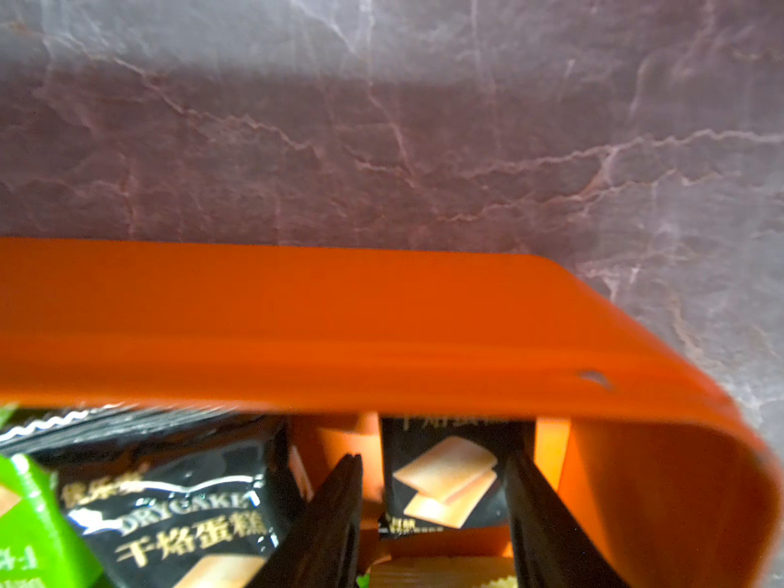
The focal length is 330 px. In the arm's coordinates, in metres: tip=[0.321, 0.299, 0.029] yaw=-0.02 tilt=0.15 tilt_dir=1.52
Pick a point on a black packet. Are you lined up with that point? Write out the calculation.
Black packet: at (449, 473)
Where the gripper would land: (431, 473)
Gap right in the image ~ 0.005 m
Gap up in the image ~ -0.001 m
Image right, in the arm's axes = (cos(yaw), sin(yaw)) = (cos(-0.02), sin(-0.02)) = (1.000, -0.020)
Image up, in the arm's axes = (-sin(yaw), cos(yaw)) = (0.020, 1.000)
Move = gap right * image right + gap up * image up = 0.005 * (1.000, -0.020) + (-0.001) * (0.020, 1.000) = (0.005, -0.001) m
Target = tip + move = (0.321, 0.299) + (0.005, -0.001) = (0.326, 0.298) m
Length of the move = sqrt(0.005**2 + (-0.001)**2) = 0.005 m
Lined up (within 0.02 m)? 0.005 < 0.02, so yes
